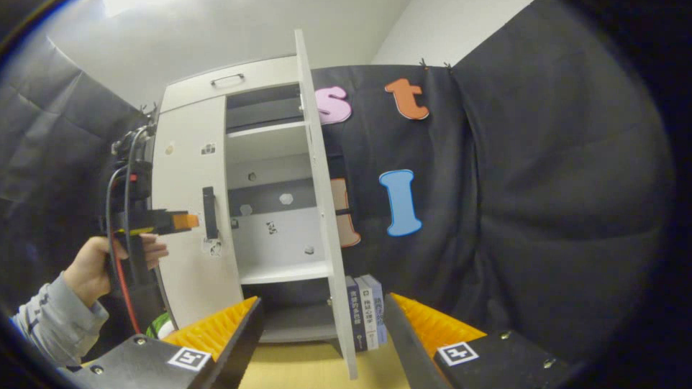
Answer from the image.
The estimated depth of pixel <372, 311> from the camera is 63.7 cm.
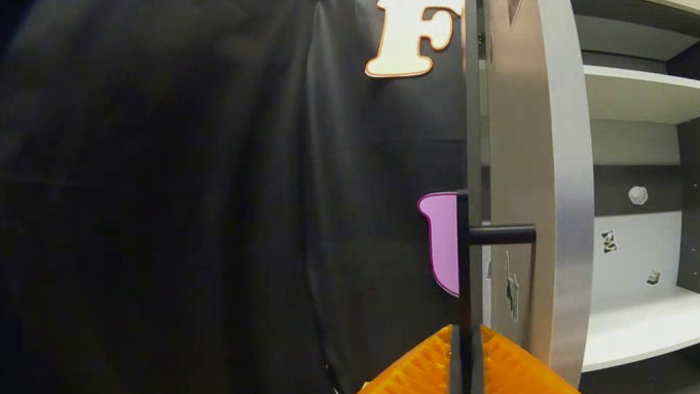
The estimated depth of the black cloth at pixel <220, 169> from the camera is 26.8 cm.
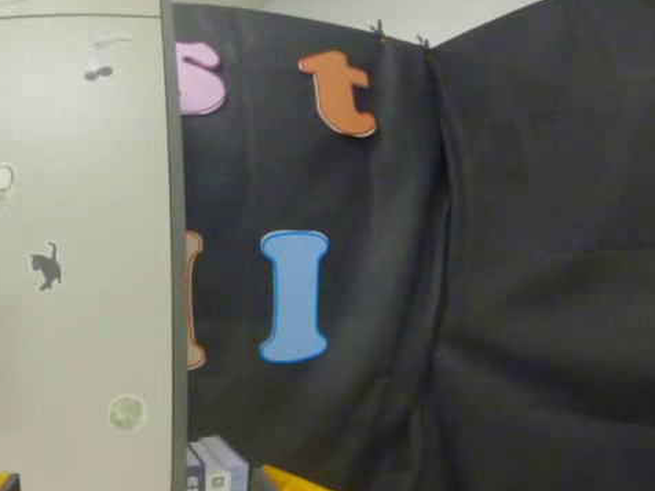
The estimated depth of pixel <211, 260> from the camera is 98.6 cm.
